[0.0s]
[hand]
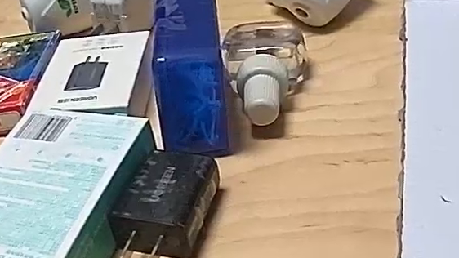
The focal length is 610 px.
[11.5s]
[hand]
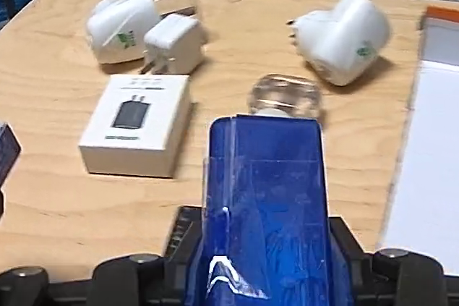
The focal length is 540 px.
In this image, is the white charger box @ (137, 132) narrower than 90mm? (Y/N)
Y
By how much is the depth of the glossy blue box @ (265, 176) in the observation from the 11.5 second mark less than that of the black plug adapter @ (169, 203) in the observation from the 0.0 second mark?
113mm
